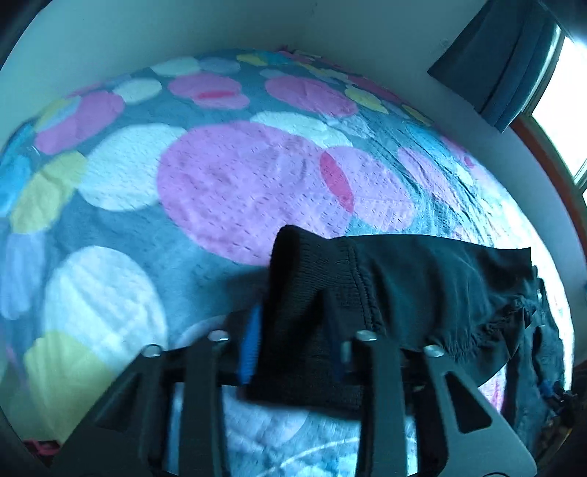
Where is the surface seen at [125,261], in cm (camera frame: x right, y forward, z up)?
(-10.6, 11.4, -1.4)

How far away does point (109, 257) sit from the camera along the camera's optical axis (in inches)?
4.33

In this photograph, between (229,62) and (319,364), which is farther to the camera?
(229,62)

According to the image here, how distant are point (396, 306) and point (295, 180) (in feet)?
0.461

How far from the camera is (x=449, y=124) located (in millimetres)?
634

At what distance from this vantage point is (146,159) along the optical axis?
166 millimetres

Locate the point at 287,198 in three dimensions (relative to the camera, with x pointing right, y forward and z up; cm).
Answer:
(-0.6, 19.0, 3.5)

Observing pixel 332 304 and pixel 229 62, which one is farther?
pixel 229 62

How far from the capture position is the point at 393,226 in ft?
0.717

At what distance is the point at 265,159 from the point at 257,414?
0.680ft

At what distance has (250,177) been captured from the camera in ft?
0.624

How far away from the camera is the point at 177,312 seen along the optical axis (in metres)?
0.110

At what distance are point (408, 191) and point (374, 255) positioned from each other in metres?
0.157

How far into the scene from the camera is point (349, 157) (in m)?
0.266

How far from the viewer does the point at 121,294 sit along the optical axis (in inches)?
4.01

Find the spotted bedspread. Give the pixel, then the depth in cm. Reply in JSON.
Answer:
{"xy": [228, 184], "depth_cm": 17.8}

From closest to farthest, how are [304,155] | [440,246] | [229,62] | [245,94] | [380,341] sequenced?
[380,341]
[440,246]
[304,155]
[245,94]
[229,62]

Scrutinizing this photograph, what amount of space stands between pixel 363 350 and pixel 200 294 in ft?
0.307
